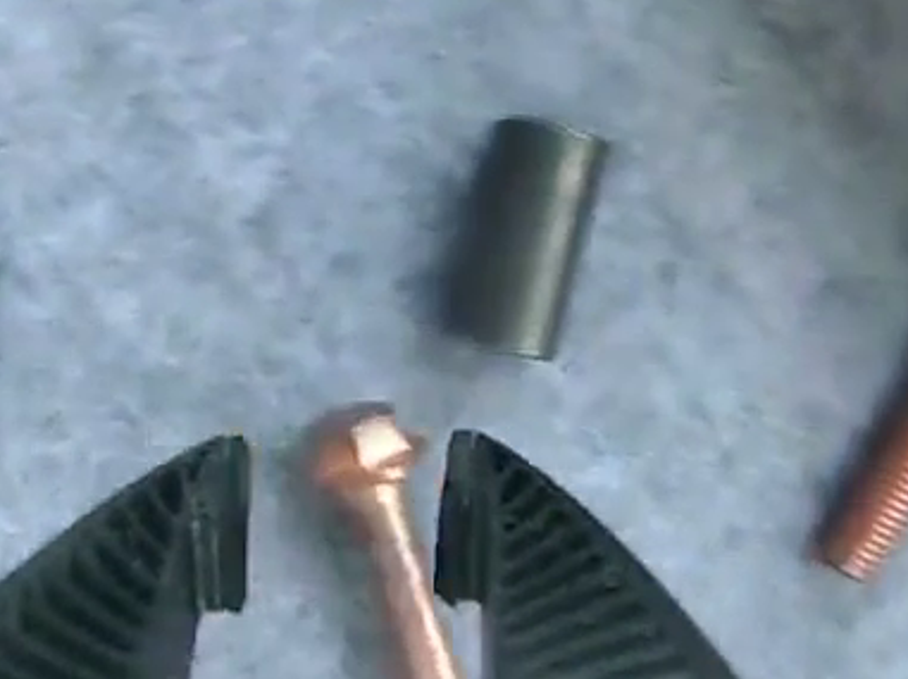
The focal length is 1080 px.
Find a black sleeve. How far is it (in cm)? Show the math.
Pixel: (520, 268)
Endpoints: (491, 348), (551, 122)
Span in the image = sqrt((551 - 491)**2 + (348 - 122)**2) = 234 px
Physical span ~ 3.6 cm
Depth = focal length * physical span / span in the image = 1080 * 3.6 / 234 = 16.6 cm
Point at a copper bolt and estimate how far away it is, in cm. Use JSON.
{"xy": [389, 537], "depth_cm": 17.2}
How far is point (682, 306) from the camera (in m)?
0.18
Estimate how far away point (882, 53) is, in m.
0.17
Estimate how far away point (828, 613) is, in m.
0.17
